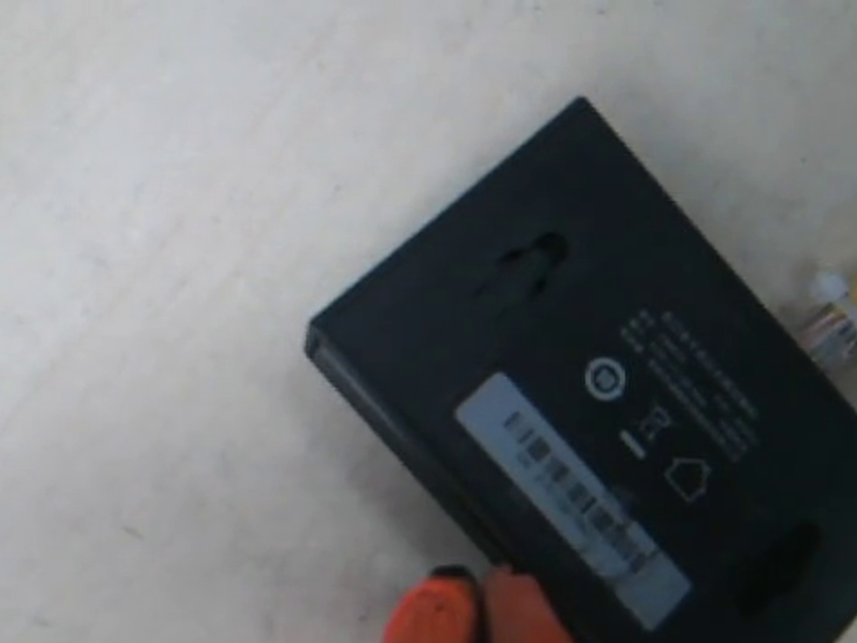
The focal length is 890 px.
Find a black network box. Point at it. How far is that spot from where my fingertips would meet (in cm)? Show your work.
Where the fingertips would meet: at (487, 632), depth ≈ 12.0 cm
Black network box: at (560, 357), depth ≈ 12.6 cm
Ahead = object depth − fingertip depth = 12.6 − 12.0 = 0.6 cm
Right of the fingertips ≈ 1.0 cm
Down from the fingertips ≈ -3.7 cm
Straight-line distance = √(ahead² + right² + down²) = √(0.6² + 1.0² + (-3.7)²) = 3.9 cm
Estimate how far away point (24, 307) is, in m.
0.139
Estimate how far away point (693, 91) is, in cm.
17.1
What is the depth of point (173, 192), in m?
0.146
